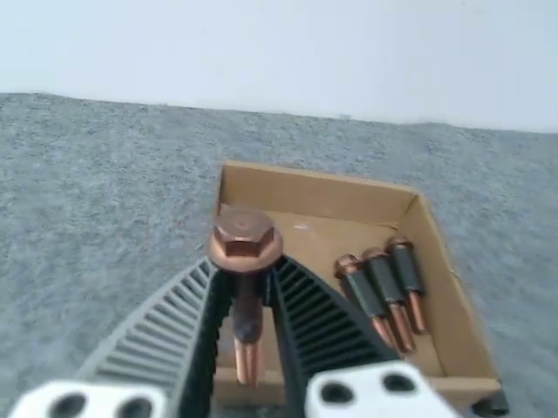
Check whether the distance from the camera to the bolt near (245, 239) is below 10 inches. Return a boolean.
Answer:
True
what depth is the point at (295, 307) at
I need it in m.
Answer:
It's about 0.101 metres away.
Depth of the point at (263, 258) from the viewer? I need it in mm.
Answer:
The depth is 112 millimetres.
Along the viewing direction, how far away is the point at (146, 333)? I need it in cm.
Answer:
Roughly 9.1 centimetres.
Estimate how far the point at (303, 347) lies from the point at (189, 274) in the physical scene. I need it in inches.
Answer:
That's roughly 1.6 inches.
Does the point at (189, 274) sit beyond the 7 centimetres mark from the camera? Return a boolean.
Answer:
True
